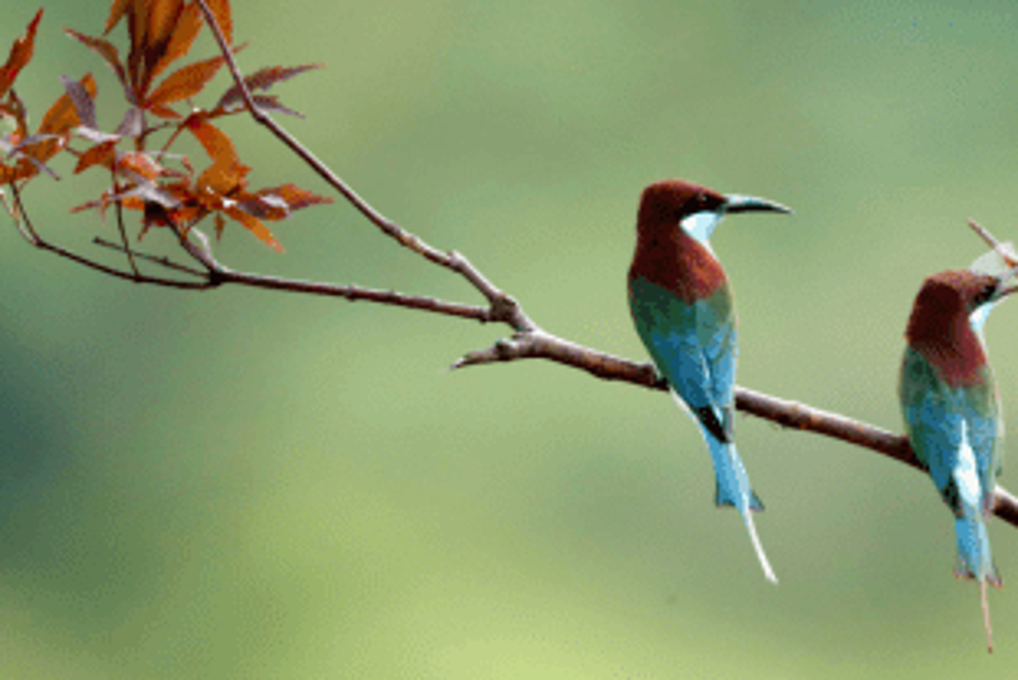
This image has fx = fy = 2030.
How far off is the bird with dragonfly in beak at (x=970, y=382) from whoever took this picture? Round it. Reply in plain English.
Answer:
Roughly 112 cm from the viewpoint.
what's the real distance the spot at pixel (x=664, y=362) to the bird with dragonfly in beak at (x=970, y=382)
Round it. Reply in plain English.
Answer:
It's about 18 cm.
What's the distance to the spot at pixel (x=664, y=362) from the camera position? Round it. Reply in plain English.
Answer:
It's roughly 118 cm from the lens.
From where this photo was taken, how far away is the spot at pixel (x=957, y=353)? Round it. Reply in plain English.
Answer:
I'd estimate 112 cm.
